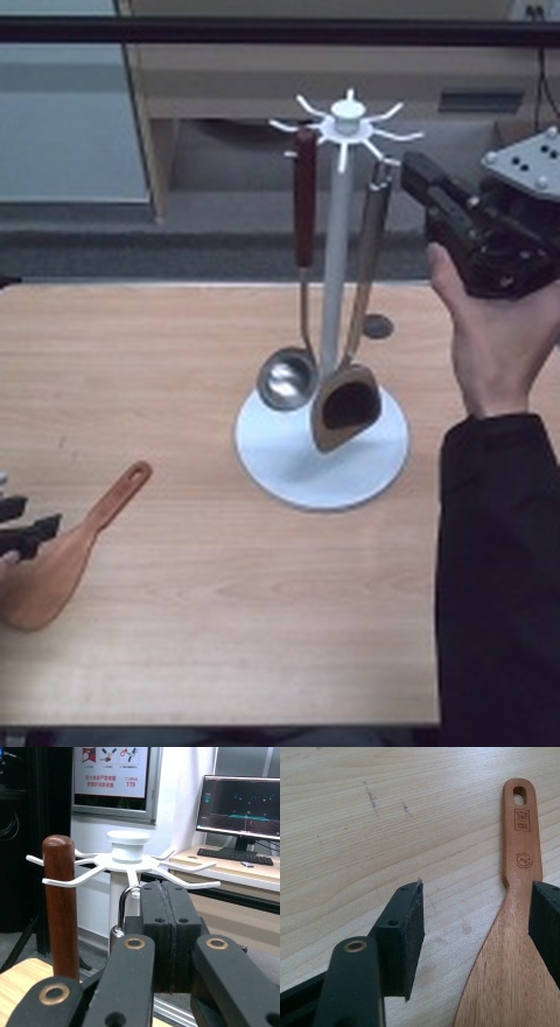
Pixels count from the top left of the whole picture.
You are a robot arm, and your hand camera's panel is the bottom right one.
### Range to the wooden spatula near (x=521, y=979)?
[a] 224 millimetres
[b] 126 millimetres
[b] 126 millimetres

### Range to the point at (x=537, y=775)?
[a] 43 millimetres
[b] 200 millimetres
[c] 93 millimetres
[b] 200 millimetres

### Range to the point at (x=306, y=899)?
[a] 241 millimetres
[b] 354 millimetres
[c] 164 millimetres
[c] 164 millimetres

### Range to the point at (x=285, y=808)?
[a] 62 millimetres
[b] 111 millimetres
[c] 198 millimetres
[c] 198 millimetres

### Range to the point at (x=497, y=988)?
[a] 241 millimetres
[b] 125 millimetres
[b] 125 millimetres

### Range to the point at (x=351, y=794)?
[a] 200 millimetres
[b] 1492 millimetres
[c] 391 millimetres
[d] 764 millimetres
[a] 200 millimetres

